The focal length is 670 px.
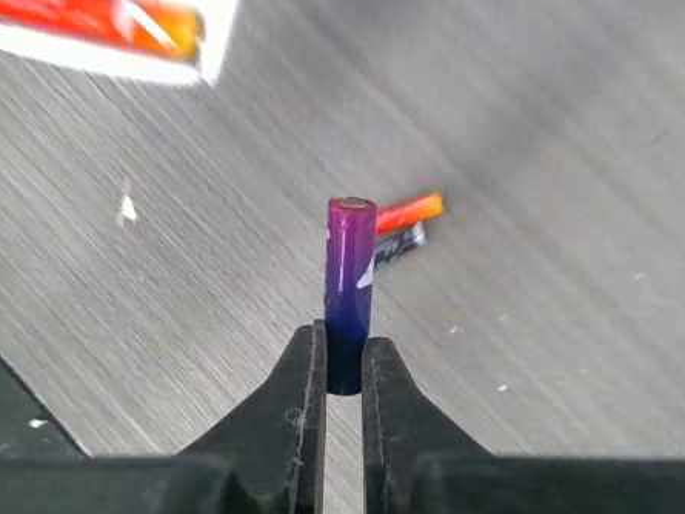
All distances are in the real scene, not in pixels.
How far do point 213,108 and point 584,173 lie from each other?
0.18 meters

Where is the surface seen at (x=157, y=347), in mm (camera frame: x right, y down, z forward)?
(-90, 44, 325)

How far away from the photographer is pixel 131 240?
0.33 metres

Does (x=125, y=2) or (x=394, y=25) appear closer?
(x=125, y=2)

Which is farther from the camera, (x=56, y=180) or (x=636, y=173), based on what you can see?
(x=56, y=180)

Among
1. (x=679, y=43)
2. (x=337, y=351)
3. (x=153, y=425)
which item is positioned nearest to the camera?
(x=337, y=351)

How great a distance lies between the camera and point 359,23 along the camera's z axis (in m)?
0.31

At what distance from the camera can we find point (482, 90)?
30.5 cm

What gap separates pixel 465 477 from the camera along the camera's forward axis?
3.4cm

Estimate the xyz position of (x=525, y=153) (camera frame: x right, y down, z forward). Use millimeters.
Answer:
(83, -47, 302)

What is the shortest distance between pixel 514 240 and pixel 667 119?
0.283ft

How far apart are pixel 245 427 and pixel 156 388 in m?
0.25

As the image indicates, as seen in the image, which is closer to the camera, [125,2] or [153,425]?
[125,2]

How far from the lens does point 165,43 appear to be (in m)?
0.14

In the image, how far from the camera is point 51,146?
0.33m

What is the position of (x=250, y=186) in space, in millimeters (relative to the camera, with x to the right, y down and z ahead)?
(-44, -33, 319)

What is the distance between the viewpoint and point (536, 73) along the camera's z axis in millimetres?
302

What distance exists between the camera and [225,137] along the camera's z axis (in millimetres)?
321

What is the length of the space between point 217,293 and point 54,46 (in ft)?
0.63

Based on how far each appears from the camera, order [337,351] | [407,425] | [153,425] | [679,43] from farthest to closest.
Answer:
[153,425], [679,43], [337,351], [407,425]

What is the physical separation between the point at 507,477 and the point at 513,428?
28.5cm

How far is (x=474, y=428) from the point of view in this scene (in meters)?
0.30

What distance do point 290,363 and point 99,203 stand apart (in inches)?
9.49
